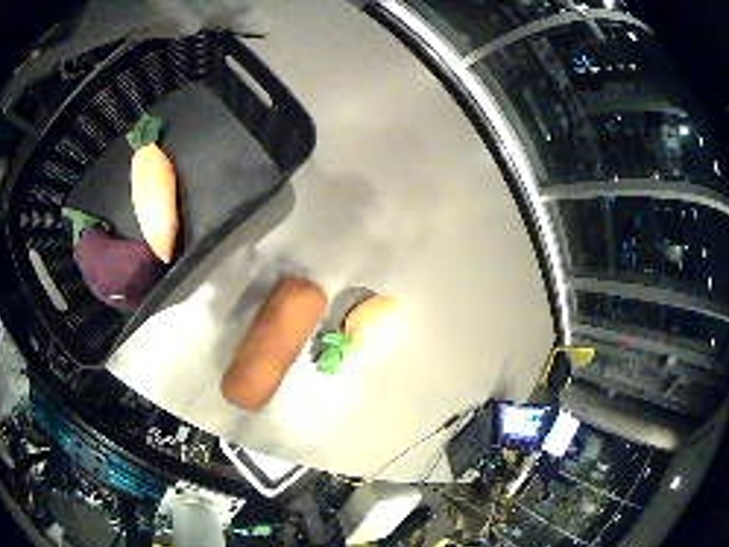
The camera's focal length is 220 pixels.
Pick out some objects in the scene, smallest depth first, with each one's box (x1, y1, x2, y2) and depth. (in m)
orange toy vegetable: [220, 278, 328, 412]; 0.276 m
orange toy carrot: [316, 293, 398, 374]; 0.327 m

